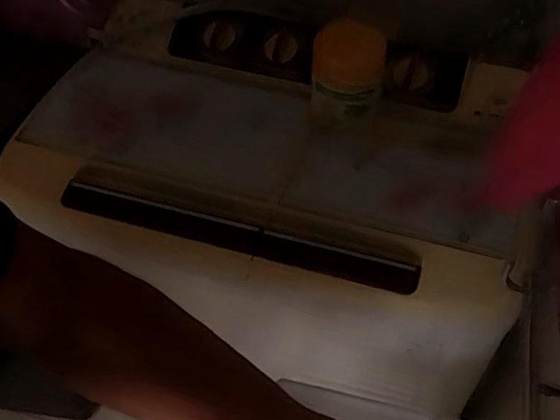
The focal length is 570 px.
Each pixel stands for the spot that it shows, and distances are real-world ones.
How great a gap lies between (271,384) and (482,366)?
48.1cm

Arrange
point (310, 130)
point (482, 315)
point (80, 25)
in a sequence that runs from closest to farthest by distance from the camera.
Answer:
point (482, 315) → point (310, 130) → point (80, 25)

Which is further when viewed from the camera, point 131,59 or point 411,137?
point 131,59

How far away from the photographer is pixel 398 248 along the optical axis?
0.76 m

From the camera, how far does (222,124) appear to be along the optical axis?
0.95 metres

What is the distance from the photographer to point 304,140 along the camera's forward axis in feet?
2.95

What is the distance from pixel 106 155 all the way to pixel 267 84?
29.2cm

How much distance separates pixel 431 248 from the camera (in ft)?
2.48

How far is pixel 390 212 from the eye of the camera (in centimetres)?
86.0

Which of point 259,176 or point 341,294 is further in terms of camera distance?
point 259,176

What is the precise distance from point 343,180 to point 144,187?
0.975 ft

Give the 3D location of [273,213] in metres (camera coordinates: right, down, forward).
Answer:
(-0.008, 0.005, 0.805)

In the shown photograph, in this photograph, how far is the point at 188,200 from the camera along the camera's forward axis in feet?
2.74

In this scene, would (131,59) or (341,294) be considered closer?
(341,294)

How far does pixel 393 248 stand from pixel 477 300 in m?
0.13

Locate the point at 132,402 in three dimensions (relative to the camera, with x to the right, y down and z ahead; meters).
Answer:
(-0.101, 0.132, 0.392)

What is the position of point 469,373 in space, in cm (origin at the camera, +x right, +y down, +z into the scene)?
(26.9, 23.1, 77.1)

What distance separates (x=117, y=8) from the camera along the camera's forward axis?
3.560 ft

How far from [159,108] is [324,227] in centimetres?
37.3

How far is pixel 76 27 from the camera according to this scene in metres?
1.04

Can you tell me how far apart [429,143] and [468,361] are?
337 mm

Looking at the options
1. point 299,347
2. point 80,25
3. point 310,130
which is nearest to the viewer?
point 299,347

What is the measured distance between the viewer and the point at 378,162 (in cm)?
87.6
